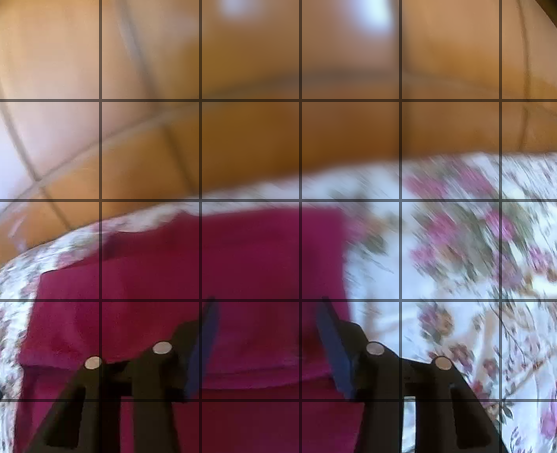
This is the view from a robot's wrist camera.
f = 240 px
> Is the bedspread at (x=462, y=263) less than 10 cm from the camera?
No.
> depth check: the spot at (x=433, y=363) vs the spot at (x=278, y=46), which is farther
spot at (x=278, y=46)
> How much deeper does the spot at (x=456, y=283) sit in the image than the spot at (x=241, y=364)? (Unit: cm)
3.0
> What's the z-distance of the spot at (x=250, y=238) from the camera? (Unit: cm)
22.9
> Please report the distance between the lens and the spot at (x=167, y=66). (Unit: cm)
27.2
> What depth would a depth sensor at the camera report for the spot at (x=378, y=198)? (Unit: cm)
27.4
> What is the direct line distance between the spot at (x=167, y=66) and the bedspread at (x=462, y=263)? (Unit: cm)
44.8
